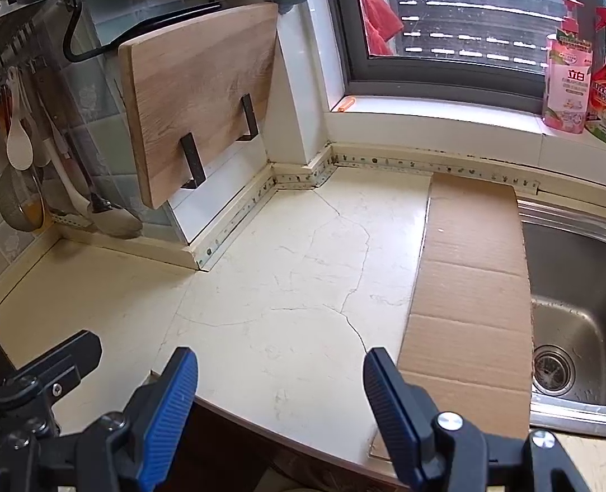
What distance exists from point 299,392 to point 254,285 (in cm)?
18.2

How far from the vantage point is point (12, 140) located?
0.386 meters

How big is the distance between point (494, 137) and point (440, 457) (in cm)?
62.7

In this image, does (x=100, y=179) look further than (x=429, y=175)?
No

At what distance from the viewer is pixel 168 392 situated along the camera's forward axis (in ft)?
0.294

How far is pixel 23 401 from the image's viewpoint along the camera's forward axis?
0.075 m

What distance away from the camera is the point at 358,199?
1.985ft

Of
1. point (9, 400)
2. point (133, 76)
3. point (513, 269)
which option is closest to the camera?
point (9, 400)

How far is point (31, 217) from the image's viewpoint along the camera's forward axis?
48.2 cm

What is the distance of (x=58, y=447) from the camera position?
6.3 cm

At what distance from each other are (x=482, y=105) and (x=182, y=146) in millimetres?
586

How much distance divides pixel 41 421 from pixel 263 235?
0.508 m

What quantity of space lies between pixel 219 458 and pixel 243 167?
610 millimetres

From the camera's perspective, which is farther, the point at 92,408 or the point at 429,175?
the point at 429,175

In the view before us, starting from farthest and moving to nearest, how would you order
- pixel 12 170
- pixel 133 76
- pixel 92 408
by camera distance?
pixel 12 170, pixel 92 408, pixel 133 76

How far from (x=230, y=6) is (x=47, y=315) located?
65.4 cm

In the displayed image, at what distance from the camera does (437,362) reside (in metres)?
0.339

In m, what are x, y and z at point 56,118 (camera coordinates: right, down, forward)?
(-0.357, -0.195, 0.382)

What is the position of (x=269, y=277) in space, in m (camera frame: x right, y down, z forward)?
(-0.048, 0.046, 0.494)

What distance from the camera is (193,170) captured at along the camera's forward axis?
1.414 feet

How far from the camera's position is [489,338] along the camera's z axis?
1.132 ft

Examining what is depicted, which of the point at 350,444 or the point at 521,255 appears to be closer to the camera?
the point at 350,444

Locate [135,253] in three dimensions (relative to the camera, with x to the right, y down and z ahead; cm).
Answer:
(-31.7, 1.2, 59.5)
